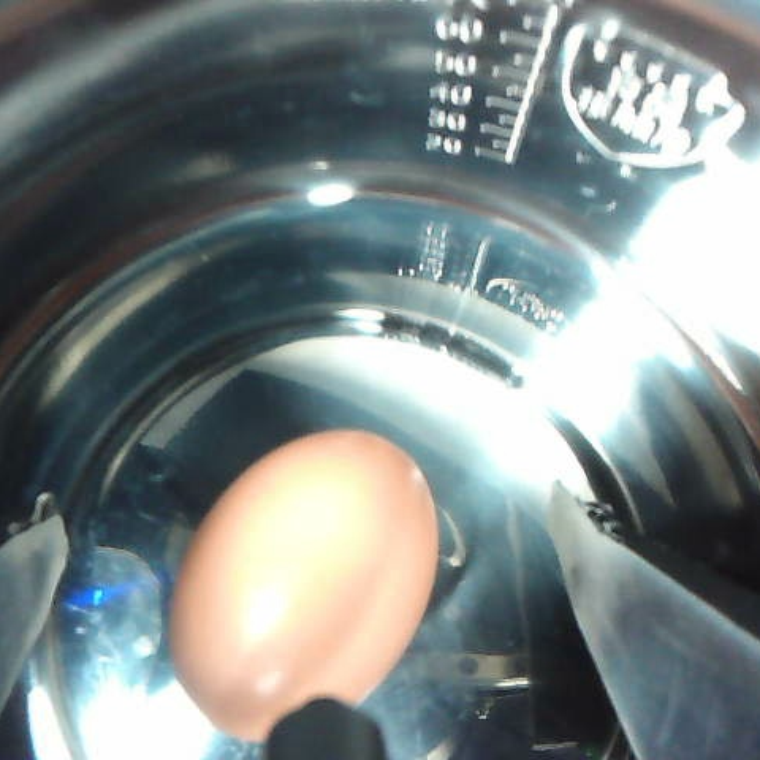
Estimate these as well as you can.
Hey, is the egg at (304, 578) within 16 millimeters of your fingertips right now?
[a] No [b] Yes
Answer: [a]
